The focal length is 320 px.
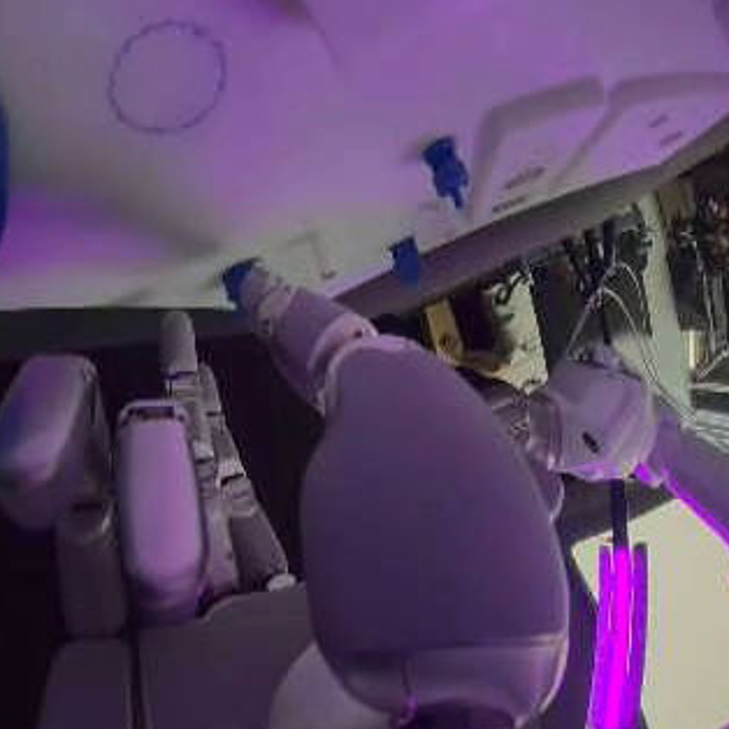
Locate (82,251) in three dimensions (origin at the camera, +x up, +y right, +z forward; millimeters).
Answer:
(30, -82, 67)

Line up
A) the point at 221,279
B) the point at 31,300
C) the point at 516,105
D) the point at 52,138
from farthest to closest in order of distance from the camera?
the point at 221,279 > the point at 516,105 > the point at 31,300 > the point at 52,138

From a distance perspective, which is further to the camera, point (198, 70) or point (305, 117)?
point (305, 117)

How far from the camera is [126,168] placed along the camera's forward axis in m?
0.054

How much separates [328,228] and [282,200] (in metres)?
0.044

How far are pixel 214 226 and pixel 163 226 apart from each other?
0.020m

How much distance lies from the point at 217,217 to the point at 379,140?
0.059 metres

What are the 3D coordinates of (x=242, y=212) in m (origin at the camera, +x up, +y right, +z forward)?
(0.044, -0.041, 0.101)

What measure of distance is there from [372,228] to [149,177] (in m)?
0.130

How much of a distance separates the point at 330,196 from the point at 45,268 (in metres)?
0.105

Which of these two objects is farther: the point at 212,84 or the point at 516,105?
the point at 516,105

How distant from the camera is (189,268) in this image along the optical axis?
11.7 cm

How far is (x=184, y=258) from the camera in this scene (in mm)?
108

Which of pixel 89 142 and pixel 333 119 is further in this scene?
pixel 333 119

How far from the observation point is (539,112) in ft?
0.325

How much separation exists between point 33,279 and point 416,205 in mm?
173

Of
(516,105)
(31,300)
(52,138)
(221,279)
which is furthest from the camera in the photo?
(221,279)

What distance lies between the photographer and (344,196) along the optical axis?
0.126 metres

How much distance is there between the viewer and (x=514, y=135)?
106 millimetres

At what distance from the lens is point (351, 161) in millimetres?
104

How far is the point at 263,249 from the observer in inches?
5.42

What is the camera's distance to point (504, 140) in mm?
109

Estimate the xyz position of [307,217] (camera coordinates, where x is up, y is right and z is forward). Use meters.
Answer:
(0.051, -0.023, 0.128)
